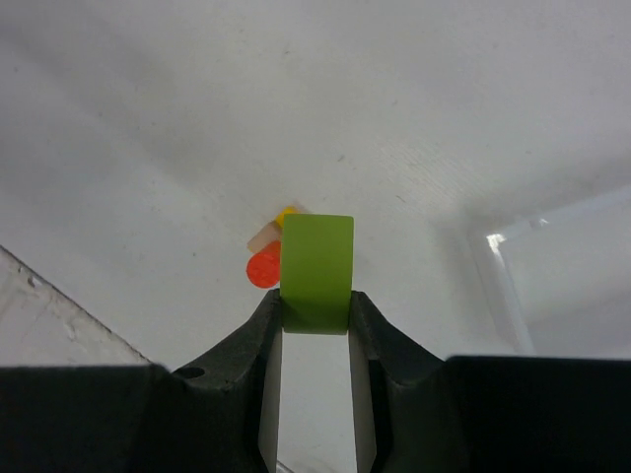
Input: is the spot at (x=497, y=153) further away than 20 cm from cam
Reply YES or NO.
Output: YES
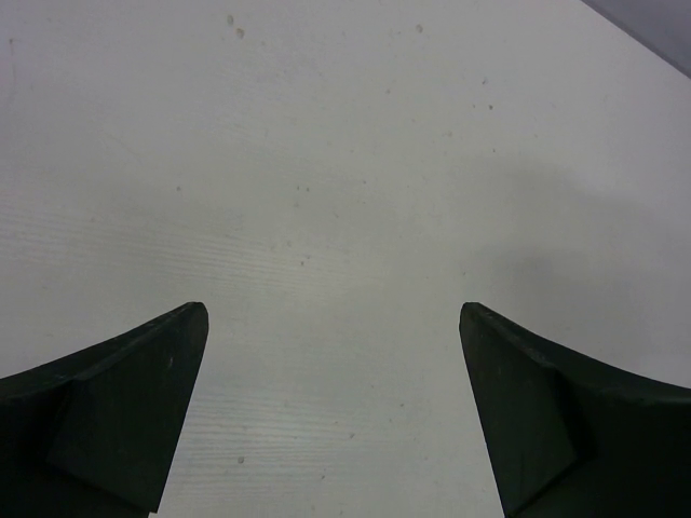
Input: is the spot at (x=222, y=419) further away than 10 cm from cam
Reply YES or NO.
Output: YES
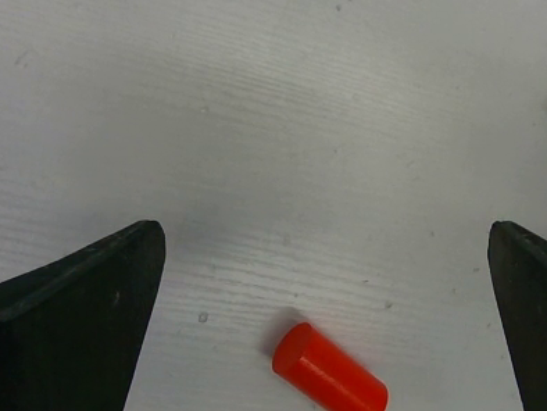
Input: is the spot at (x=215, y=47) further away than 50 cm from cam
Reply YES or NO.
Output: NO
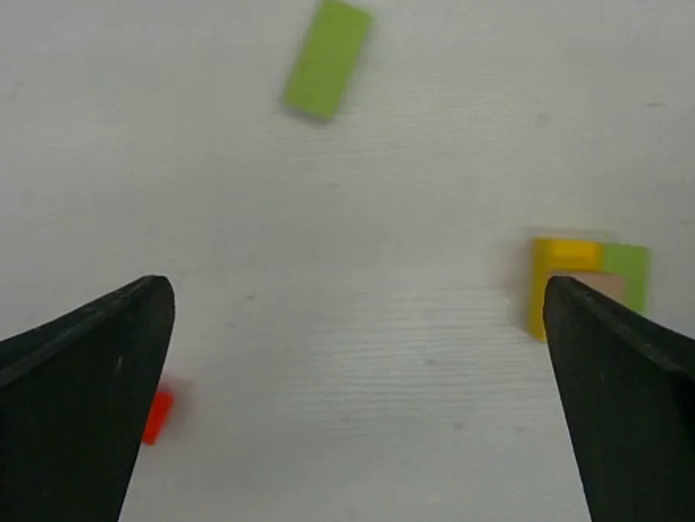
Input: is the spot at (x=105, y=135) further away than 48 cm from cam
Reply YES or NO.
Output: NO
